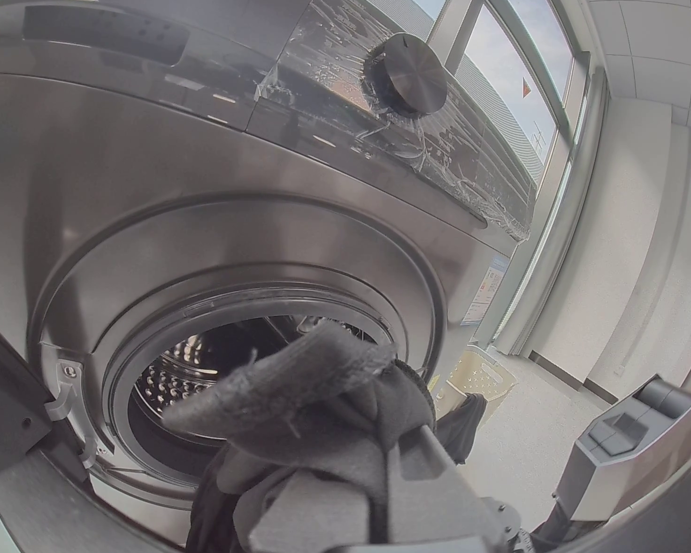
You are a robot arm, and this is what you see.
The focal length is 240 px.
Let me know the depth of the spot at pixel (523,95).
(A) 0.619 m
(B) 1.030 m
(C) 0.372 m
B
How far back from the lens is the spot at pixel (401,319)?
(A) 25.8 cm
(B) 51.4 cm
A
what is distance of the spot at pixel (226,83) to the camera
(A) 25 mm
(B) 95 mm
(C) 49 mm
B
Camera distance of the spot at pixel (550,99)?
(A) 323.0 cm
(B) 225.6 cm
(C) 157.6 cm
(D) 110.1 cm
D
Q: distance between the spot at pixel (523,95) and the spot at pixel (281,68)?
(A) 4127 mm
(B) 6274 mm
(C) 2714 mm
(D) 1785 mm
D
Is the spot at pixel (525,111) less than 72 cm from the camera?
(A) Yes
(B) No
B
